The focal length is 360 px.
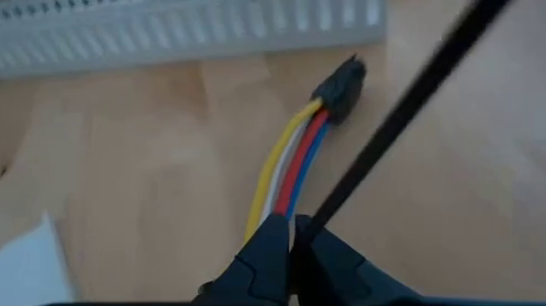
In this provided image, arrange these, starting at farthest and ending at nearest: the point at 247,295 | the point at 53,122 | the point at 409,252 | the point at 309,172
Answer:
the point at 53,122 → the point at 309,172 → the point at 409,252 → the point at 247,295

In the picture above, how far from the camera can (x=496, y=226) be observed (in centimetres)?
13.8

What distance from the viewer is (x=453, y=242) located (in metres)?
0.14

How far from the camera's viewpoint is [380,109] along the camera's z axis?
193 mm

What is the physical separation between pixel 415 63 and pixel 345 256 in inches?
6.75

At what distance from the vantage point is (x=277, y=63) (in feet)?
0.79

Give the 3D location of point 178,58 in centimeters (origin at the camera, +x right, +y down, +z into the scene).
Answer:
(-7.0, -7.0, 26.3)

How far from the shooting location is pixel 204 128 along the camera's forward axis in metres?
0.21

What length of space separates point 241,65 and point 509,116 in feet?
0.52

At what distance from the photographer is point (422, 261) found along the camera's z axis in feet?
0.44

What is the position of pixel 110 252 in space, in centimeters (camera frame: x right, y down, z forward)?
(-7.5, 4.6, 15.8)

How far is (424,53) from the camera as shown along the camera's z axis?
22.1 centimetres

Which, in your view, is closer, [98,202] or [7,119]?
[98,202]

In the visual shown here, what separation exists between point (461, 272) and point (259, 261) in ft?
0.30

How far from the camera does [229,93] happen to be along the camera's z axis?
0.23 metres

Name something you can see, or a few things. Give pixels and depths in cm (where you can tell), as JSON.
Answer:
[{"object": "small dark plug", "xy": [341, 85], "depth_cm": 18.5}, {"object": "thin dark strip", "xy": [413, 97]}]

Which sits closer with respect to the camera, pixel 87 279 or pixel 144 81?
pixel 87 279
